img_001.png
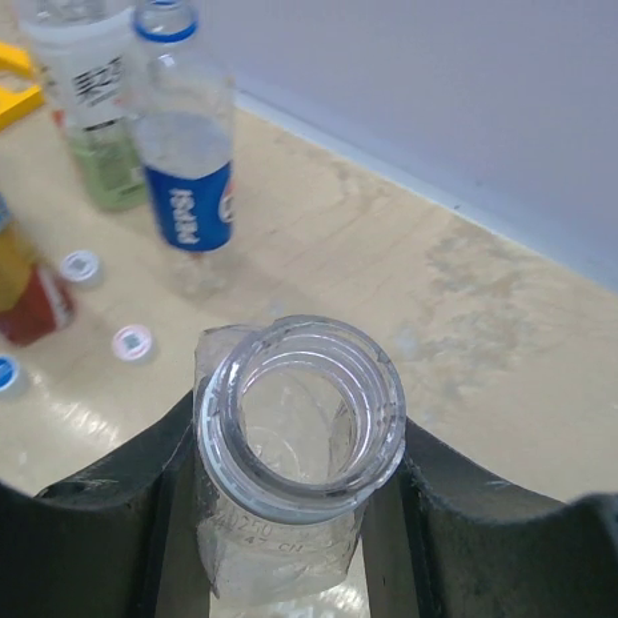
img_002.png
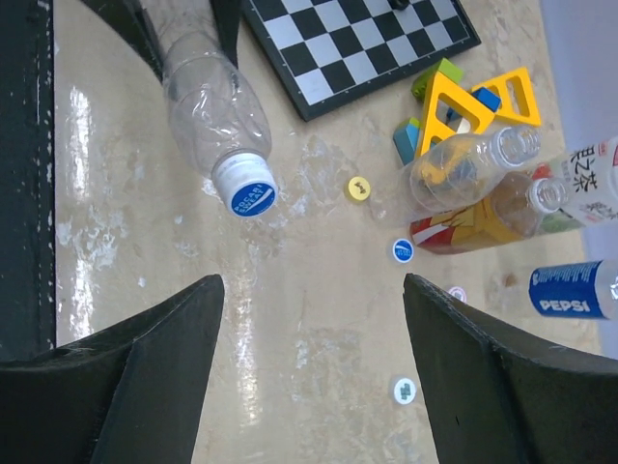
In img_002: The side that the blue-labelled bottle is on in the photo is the right.
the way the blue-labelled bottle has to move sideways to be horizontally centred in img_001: right.
